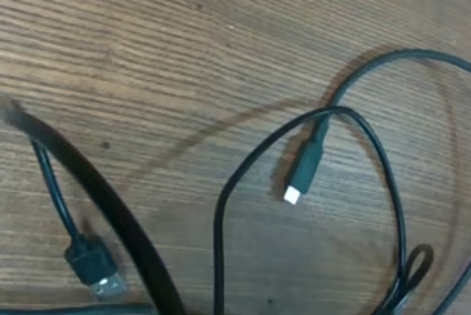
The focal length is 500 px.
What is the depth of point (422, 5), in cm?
26.1
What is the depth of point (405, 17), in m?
0.256
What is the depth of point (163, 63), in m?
0.200
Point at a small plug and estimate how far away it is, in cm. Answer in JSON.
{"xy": [89, 255], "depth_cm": 18.7}
